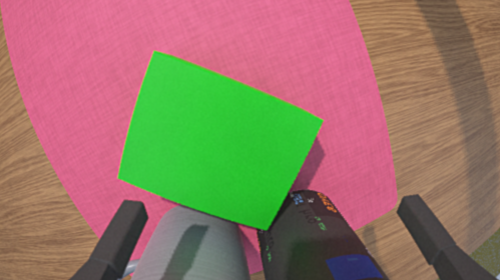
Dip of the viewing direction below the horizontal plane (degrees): 73
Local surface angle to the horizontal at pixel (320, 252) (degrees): 90
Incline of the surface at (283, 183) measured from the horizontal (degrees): 0
